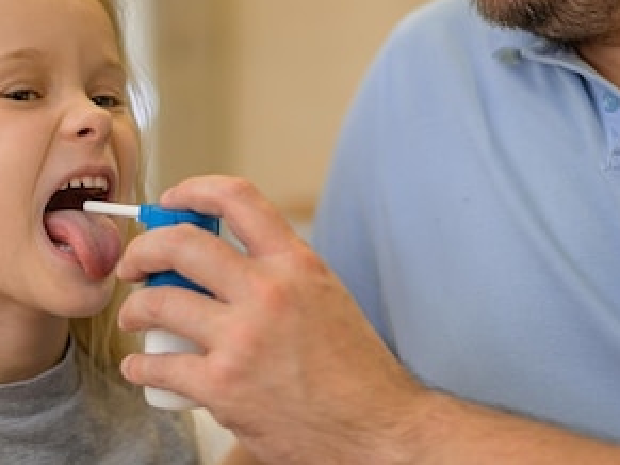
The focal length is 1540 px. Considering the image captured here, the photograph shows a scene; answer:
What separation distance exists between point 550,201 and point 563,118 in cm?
8

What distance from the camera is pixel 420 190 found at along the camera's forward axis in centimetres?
135

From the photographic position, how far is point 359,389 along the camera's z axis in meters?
0.99

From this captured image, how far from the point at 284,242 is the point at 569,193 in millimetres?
338

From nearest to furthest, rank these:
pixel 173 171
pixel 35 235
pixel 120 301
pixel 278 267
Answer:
1. pixel 278 267
2. pixel 35 235
3. pixel 120 301
4. pixel 173 171

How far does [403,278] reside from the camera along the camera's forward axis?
135cm

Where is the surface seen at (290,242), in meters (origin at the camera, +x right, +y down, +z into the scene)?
(-0.01, 0.01, 1.00)

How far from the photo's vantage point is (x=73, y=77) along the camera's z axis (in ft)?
4.02

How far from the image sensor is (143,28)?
12.5 feet

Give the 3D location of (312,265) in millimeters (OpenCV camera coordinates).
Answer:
(1, 21, 998)

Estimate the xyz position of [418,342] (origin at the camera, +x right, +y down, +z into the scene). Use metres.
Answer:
(0.09, 0.09, 1.33)

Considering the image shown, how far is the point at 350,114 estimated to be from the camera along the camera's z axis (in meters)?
1.47

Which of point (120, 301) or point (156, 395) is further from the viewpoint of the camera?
point (120, 301)

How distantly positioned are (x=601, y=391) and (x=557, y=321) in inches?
2.6

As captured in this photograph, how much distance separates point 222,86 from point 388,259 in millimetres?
2874

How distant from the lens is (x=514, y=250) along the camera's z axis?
126 cm

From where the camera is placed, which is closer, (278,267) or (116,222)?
(278,267)

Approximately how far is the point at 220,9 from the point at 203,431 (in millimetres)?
2754

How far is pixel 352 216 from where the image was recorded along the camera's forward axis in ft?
4.74

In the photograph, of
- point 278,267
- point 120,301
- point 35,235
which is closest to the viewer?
point 278,267

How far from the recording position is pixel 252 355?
0.97m

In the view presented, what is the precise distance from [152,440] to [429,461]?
38cm

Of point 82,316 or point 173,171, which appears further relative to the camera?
point 173,171
